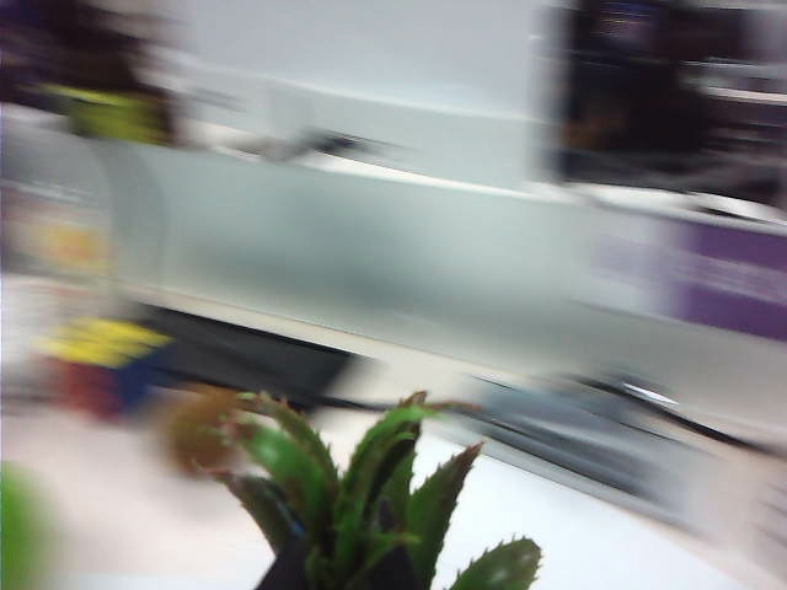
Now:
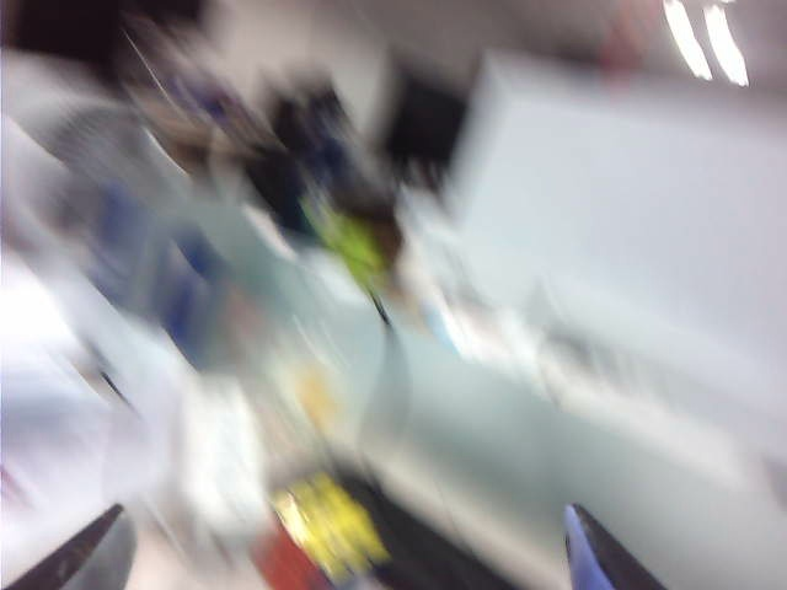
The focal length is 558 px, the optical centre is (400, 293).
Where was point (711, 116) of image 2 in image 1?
out of view
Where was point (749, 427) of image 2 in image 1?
[466, 163]
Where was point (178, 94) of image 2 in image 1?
out of view
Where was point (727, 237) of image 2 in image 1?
out of view
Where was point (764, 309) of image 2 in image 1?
[449, 51]
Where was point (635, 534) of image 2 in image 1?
[378, 276]
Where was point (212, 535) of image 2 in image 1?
out of view
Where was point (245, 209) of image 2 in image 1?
out of view
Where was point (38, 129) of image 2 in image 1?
out of view
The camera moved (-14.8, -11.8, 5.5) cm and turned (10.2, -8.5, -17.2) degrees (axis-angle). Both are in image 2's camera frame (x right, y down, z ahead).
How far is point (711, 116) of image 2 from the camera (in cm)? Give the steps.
Same point in image 1: out of view, so can't triangulate
Depth by eye ≈ 55.3 cm
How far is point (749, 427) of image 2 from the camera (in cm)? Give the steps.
Same point in image 1: (466, 163)
Lens distortion: small
Without the rotation = (466, 163) rotated by (-10.2, 8.5, 17.2) degrees = (570, 299)
Shift in x = 570 − 749 = -179 px
Pixels from centre = 570 − 400 = 170 px
Depth = (focal length × move right − pixels from centre × move ahead) / shift = (558 × (-14.8) − 170 × 5.5) / (-179) = (-8258.4 − 935) / (-179) = -9193.4 / (-179) = 51.4 cm
